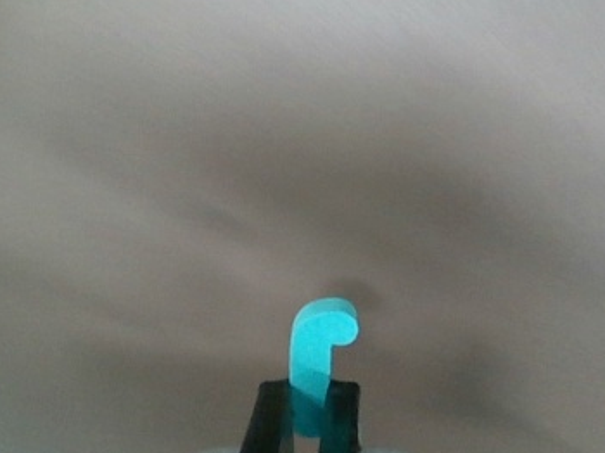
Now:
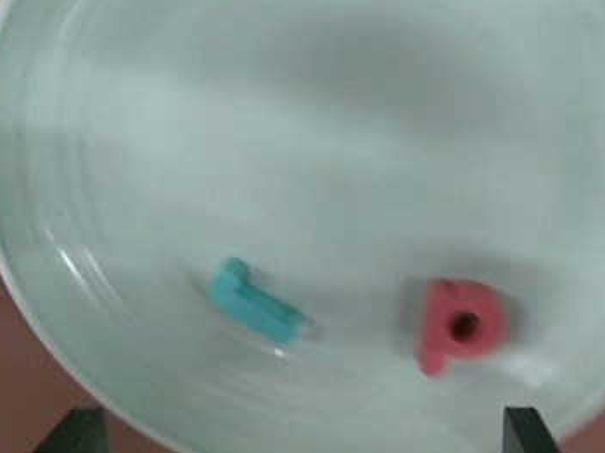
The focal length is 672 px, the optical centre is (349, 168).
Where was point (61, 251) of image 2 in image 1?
out of view
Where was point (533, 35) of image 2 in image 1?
out of view
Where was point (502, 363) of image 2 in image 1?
out of view
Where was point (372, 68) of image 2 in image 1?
out of view
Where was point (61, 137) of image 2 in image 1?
out of view
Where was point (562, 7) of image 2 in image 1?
out of view
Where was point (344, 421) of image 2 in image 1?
out of view
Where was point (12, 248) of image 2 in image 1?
out of view
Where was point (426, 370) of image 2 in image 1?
out of view
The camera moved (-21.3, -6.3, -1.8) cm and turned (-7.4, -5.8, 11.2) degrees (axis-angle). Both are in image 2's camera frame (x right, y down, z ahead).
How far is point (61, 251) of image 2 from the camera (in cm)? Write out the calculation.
Same point in image 1: out of view, so can't triangulate
Depth: about 20.4 cm
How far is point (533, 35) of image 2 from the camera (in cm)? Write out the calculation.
Same point in image 1: out of view, so can't triangulate
Depth: about 18.0 cm
